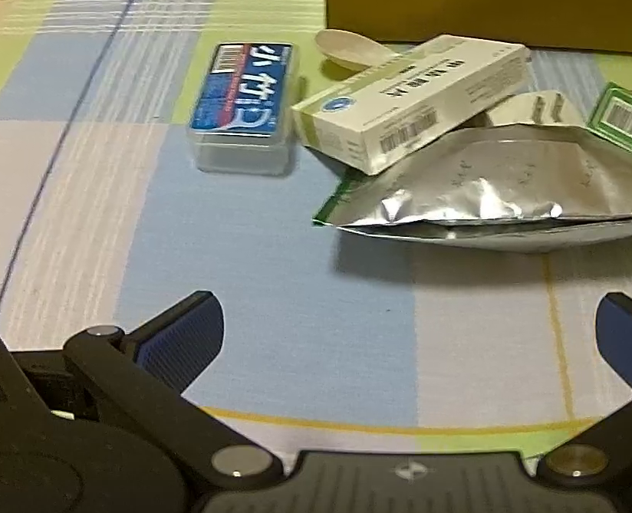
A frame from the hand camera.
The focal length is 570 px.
Operator: From this vantage point, how far off is the spot at pixel x=1, y=78? Report lengths in cm.
Robot: ~37 centimeters.
Operator: Is the spot at pixel x=546, y=205 more remote from the camera than the spot at pixel x=429, y=37? (Y/N)
Robot: N.
Operator: Is the spot at pixel x=168, y=238 at less than 52 centimeters from the camera? (Y/N)
Robot: Y.
Operator: How far is the spot at pixel x=139, y=129 from me, looking through this camera? Report lengths in cm.
Robot: ~34 centimeters.
Operator: How much distance lies between the spot at pixel x=546, y=205 and the spot at pixel x=139, y=129, point to point? Report lengths in cm.
Robot: ~24 centimeters.
Operator: The spot at pixel x=370, y=189 from the spot at pixel x=429, y=37, distance? Report lengths in cm.
Robot: ~17 centimeters.
Operator: I need the actual distance from the spot at pixel x=168, y=238 to the spot at pixel x=463, y=304, not the on-screen one. Report lengths in cm.
Robot: ~15 centimeters.
Operator: What's the camera's distance to the spot at pixel x=370, y=189? Report lengths in cm.
Robot: ~26 centimeters.
